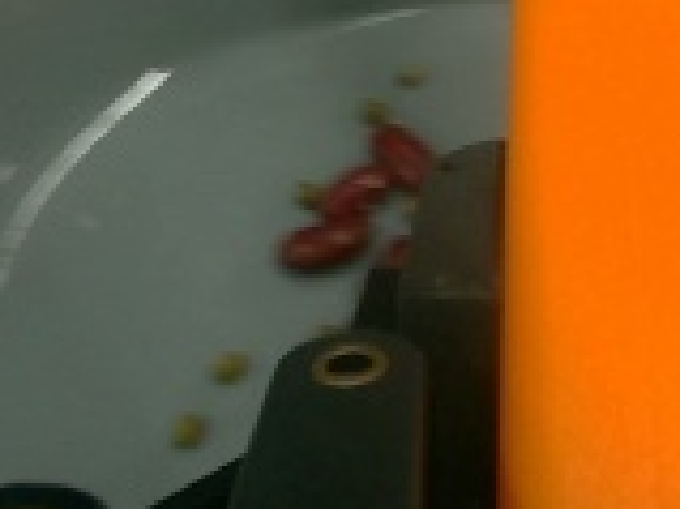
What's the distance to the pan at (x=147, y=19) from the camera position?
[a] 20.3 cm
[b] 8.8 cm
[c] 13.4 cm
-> a
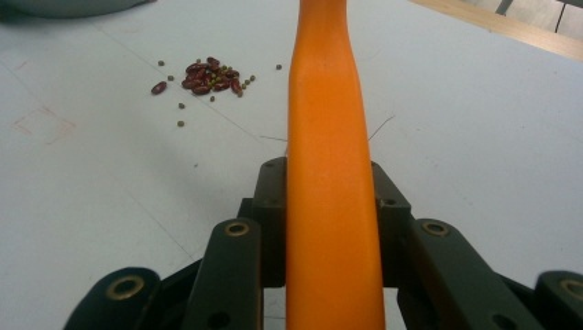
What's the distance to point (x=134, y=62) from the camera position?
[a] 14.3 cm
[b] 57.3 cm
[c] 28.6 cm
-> c
